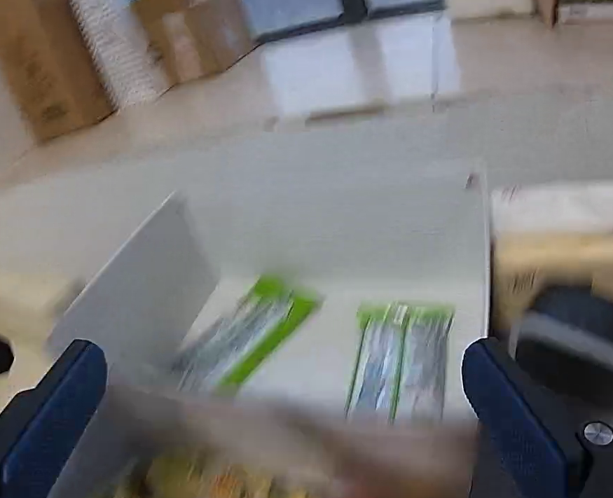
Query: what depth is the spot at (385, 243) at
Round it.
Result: 36 centimeters
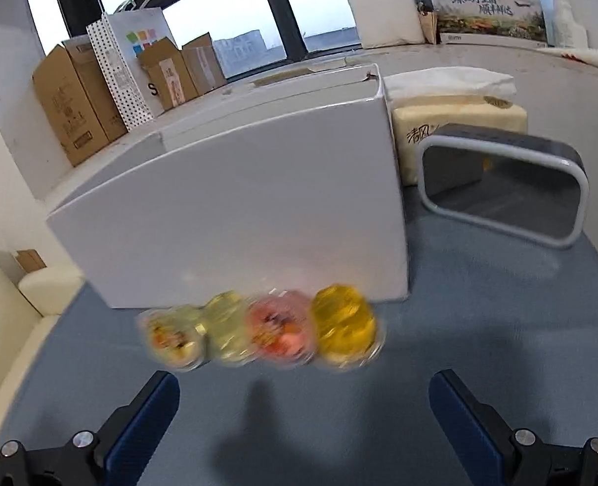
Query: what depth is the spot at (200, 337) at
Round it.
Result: 18 centimeters
